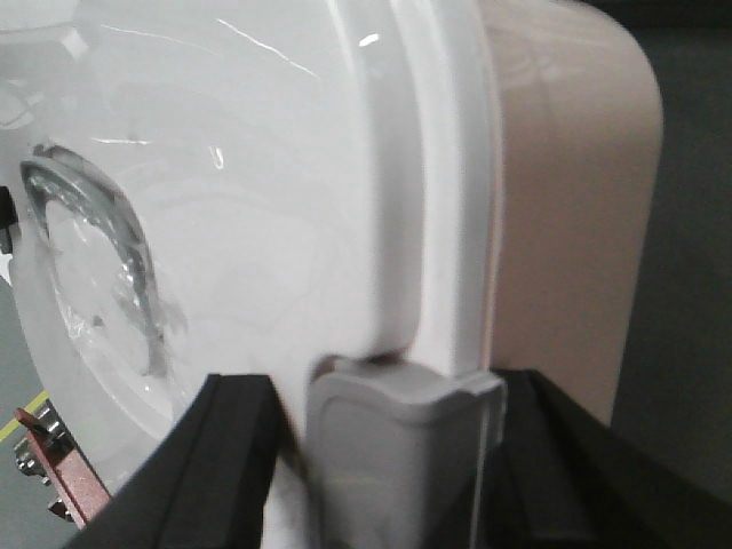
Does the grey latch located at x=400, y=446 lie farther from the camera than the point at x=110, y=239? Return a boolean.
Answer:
False
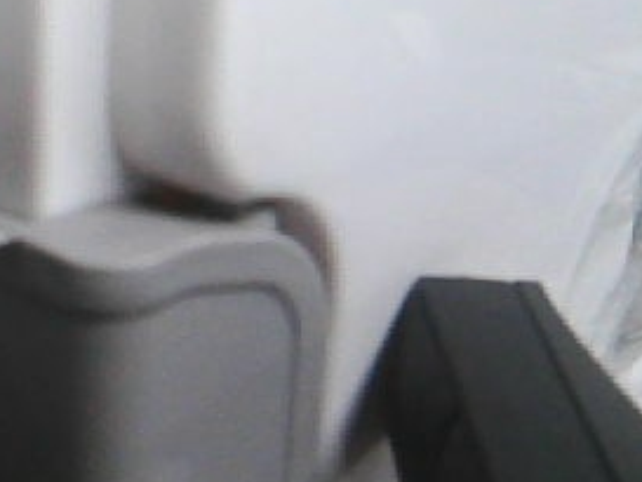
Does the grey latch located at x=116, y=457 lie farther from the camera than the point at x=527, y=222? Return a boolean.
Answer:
False
